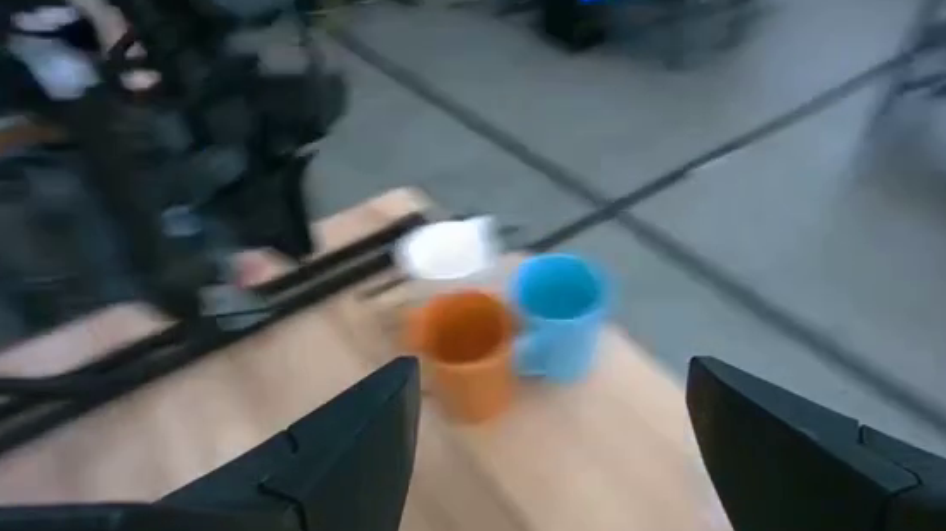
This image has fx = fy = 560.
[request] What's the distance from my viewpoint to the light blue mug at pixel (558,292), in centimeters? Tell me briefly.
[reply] From the lens, the light blue mug at pixel (558,292) is about 53.0 cm away.
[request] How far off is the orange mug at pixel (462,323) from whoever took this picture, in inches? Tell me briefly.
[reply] From the viewpoint of this photo, the orange mug at pixel (462,323) is 19.8 in away.
